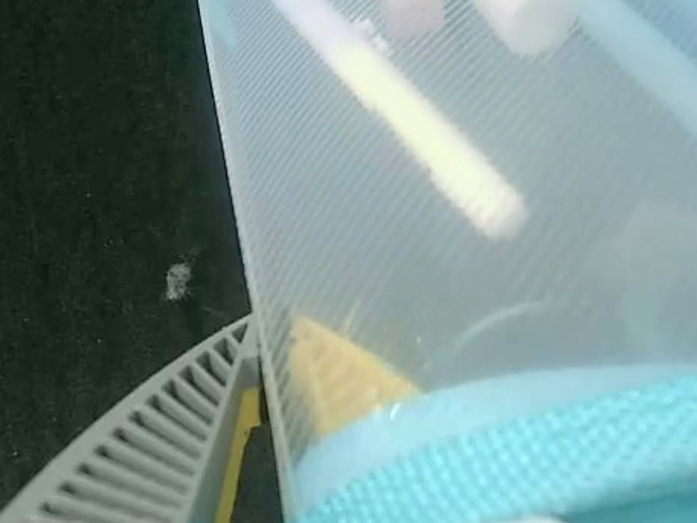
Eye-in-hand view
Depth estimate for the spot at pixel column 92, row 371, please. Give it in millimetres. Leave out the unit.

221

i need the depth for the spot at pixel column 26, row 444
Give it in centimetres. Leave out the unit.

22.2

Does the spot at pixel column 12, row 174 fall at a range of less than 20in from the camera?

Yes

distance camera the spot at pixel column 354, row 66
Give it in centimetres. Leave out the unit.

19.0

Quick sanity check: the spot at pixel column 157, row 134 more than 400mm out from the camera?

No

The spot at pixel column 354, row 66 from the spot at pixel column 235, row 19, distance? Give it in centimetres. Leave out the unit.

4.1

